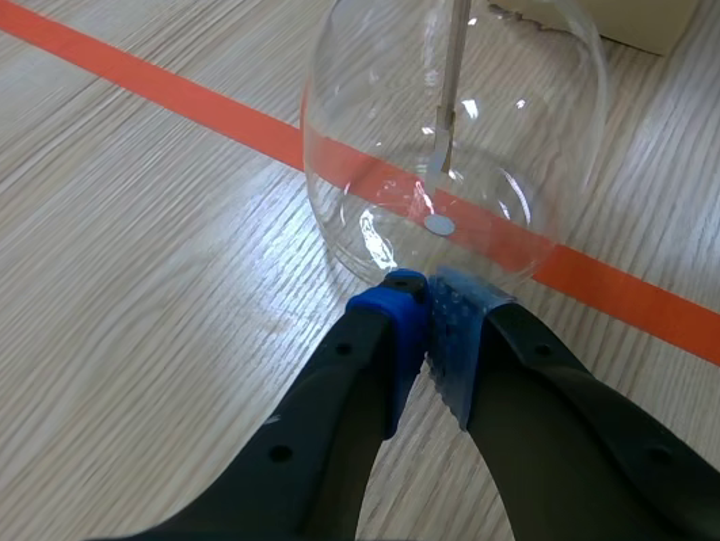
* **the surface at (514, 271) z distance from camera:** 192 millimetres
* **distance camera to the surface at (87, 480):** 167 millimetres
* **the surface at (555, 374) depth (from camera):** 94 millimetres
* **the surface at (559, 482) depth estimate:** 89 millimetres
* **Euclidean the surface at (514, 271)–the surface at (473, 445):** 65 millimetres
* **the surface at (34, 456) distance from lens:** 172 millimetres
